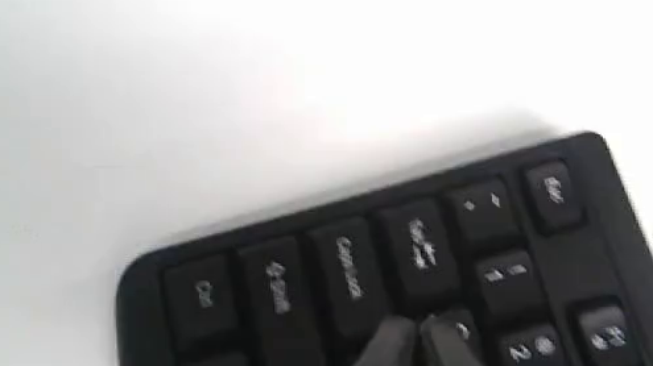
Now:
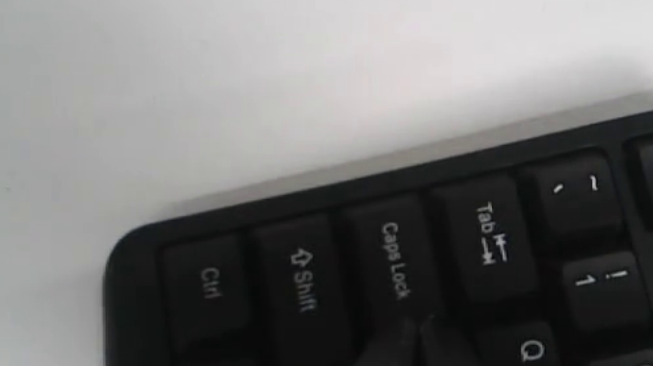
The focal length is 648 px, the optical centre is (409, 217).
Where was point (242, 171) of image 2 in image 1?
[224, 208]
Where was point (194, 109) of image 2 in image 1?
[184, 161]
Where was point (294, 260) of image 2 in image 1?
[270, 272]
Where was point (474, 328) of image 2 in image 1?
[412, 317]
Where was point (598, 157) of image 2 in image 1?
[497, 181]
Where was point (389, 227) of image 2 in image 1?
[342, 241]
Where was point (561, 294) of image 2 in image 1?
[477, 287]
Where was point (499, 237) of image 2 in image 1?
[428, 246]
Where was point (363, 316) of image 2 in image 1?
[325, 313]
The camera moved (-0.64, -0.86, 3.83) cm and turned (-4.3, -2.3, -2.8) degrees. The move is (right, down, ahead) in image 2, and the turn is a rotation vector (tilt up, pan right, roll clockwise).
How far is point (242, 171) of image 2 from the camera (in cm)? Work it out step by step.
Same point in image 1: (224, 208)
Lens distortion: small
Corrected for the turn = (224, 208) rotated by (4.3, 2.3, 2.8) degrees = (253, 151)
Parallax in y = 151 - 171 = -20 px
Pixels from centre = 151 - 217 = -66 px
Depth = (focal length * move down - pixels from centre * move ahead) / parallax = (648 * (-0.86) - (-66) * 3.83) / (-20) = (-557.28 - (-252.78)) / (-20) = -304.5 / (-20) = 15.2 cm
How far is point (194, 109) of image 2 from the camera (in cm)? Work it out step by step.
Same point in image 1: (184, 161)
Lens distortion: small
Corrected for the turn = (184, 161) rotated by (4.3, 2.3, 2.8) degrees = (215, 102)
Parallax in x = 215 - 194 = 21 px
Pixels from centre = 215 - 409 = -194 px
Depth = (focal length * move right - pixels from centre * move ahead) / parallax = (648 * (-0.64) - (-194) * 3.83) / 21 = (-414.72 - (-743.02)) / 21 = 328.3 / 21 = 15.6 cm
